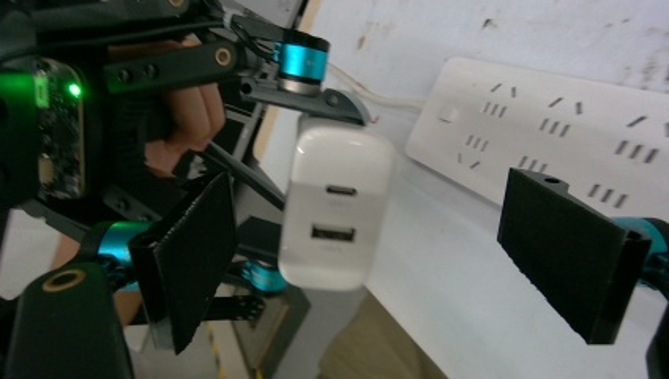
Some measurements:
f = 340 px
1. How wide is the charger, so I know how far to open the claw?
0.026 metres
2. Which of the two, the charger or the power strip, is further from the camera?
the power strip
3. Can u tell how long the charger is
0.047 metres
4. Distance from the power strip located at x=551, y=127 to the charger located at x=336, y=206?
0.177 metres
